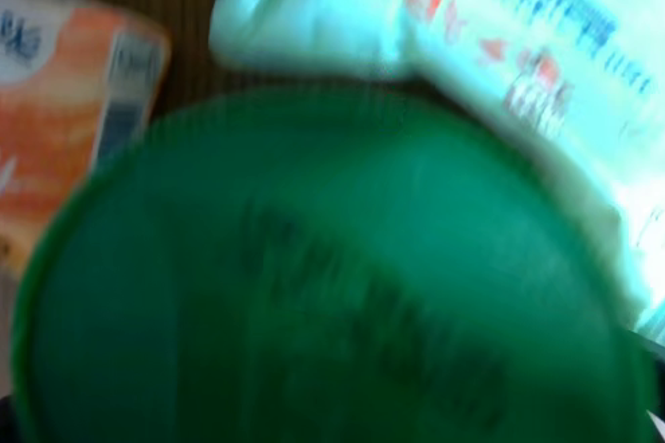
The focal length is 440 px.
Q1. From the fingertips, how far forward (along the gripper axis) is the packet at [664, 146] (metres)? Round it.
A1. ~0.04 metres

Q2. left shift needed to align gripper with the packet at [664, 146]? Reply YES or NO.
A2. NO

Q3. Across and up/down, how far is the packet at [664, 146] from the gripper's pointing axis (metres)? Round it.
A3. 0.08 metres to the right, then 0.04 metres up

